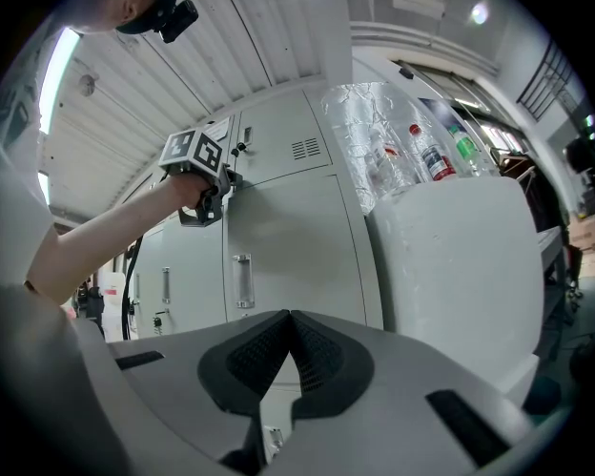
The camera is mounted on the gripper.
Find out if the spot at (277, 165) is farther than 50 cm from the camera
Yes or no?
no
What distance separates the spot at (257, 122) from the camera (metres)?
About 0.410 m from the camera.
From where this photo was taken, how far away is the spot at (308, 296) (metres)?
I'd estimate 0.257 m.
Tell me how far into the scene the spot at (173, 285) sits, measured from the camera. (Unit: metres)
Looks like 0.335 m.
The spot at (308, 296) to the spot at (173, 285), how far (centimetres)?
My estimate is 40.4 cm.
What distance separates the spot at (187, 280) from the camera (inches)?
It's roughly 12.8 in from the lens.
